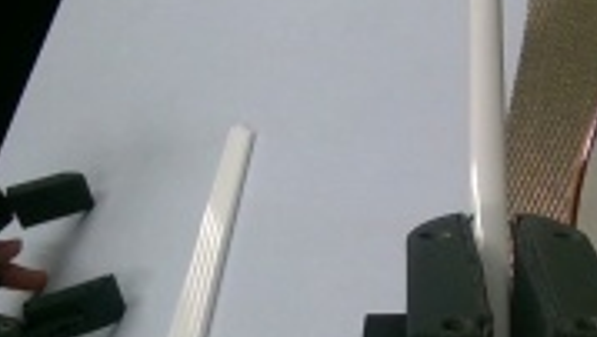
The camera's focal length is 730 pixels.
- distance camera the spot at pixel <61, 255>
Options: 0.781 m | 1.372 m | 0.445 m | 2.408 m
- 0.445 m
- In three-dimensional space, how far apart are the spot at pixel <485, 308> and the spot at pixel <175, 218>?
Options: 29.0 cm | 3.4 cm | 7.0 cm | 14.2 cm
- 29.0 cm
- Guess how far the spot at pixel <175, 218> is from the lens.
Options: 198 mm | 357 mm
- 357 mm
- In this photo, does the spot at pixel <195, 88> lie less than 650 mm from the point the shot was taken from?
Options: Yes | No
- Yes
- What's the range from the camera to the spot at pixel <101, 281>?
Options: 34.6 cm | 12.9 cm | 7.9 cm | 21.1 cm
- 34.6 cm
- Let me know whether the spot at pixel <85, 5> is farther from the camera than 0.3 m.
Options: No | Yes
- Yes
